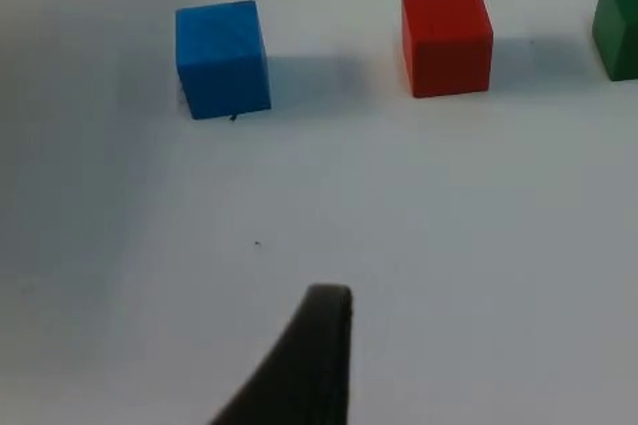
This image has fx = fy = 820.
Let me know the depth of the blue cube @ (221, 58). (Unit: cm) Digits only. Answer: 47.7
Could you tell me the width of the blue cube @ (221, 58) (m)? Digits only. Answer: 0.051
